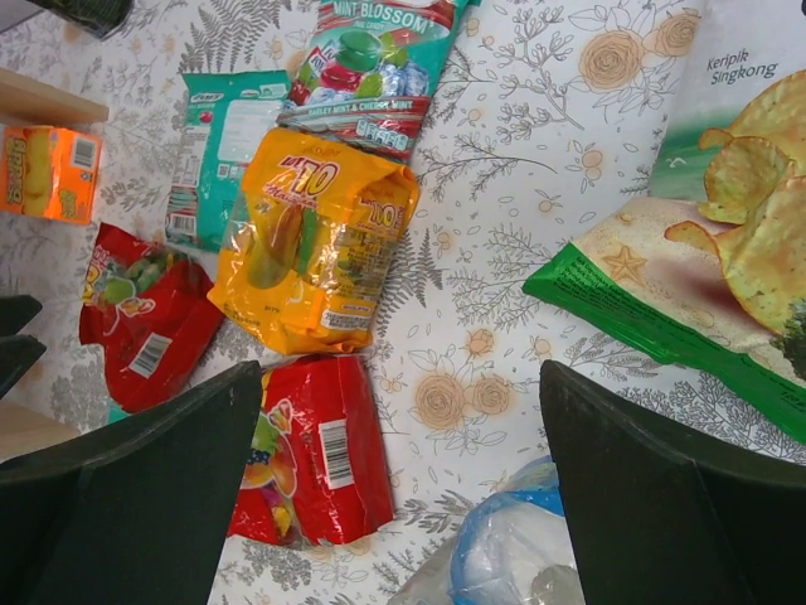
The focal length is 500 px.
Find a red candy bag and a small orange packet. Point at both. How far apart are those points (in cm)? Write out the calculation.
Red candy bag: at (153, 318), depth: about 44.0 cm
Small orange packet: at (48, 170), depth: about 55.7 cm
Difference across the image: about 24.4 cm
Depth difference = 55.7 - 44.0 = 11.7 cm
Distance = sqrt(difference across the image^2 + depth difference^2) = sqrt(24.4^2 + 11.7^2) = 27.1 cm
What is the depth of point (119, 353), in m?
0.449
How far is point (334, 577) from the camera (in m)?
0.420
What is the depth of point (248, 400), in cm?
13.6
